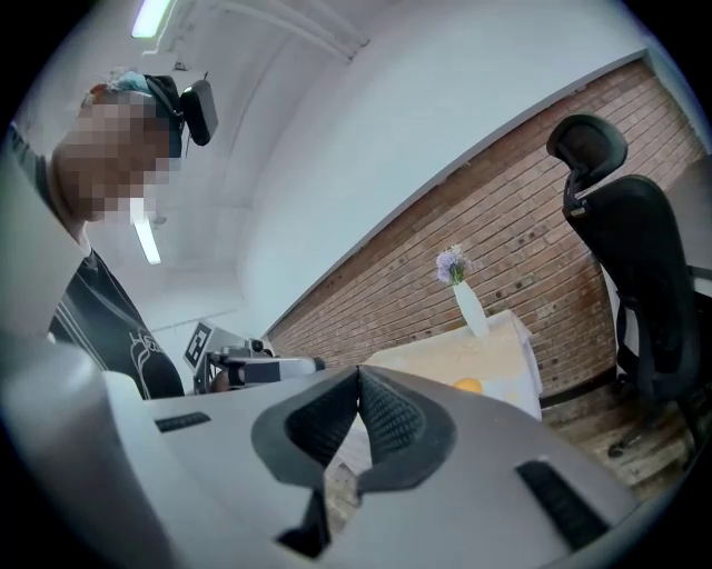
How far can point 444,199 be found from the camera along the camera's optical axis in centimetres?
79.4

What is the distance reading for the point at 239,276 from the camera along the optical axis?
306.6 centimetres

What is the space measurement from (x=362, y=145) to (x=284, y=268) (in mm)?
1367

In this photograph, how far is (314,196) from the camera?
1.230 metres

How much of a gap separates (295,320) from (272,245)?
0.992 m

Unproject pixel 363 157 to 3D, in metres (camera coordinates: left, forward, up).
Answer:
(-0.036, 0.901, 0.785)

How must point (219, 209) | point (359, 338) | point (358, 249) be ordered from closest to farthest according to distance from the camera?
point (358, 249) < point (359, 338) < point (219, 209)

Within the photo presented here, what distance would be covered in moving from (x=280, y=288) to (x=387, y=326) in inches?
51.96

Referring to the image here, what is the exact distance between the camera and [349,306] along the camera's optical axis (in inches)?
54.77

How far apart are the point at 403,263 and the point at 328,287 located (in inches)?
29.88

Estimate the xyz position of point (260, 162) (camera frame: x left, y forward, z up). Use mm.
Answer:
(1216, 1673, 1520)

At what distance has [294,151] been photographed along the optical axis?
132.0cm

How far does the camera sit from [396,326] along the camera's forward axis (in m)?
1.128

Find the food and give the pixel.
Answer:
(468, 387)

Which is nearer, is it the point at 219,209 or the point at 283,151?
the point at 283,151

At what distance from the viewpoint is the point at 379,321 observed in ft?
3.983

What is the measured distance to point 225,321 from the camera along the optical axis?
2.720m

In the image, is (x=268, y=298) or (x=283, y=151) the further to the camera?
(x=268, y=298)
